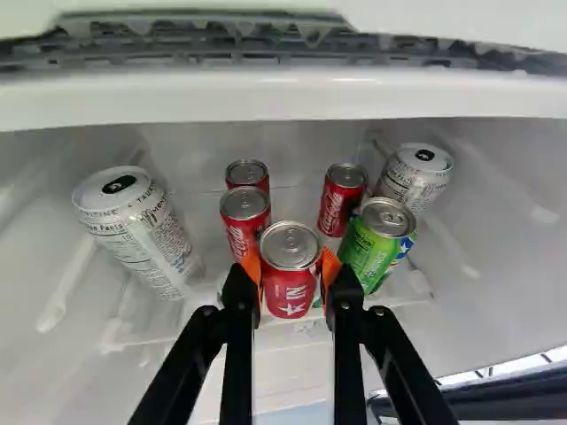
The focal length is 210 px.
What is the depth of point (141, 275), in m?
0.209
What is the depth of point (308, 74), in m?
0.074
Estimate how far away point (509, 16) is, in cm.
6.7
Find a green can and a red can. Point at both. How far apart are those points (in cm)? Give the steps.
Green can: at (376, 243), depth ≈ 19.7 cm
Red can: at (290, 288), depth ≈ 15.7 cm
Difference in the image plane ≈ 8.5 cm
Depth difference = 19.7 − 15.7 = 4.0 cm
Distance = √(difference in the image plane² + depth difference²) = √(8.5² + 4.0²) = 9.4 cm
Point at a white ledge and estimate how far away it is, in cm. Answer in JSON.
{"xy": [283, 96], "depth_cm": 7.7}
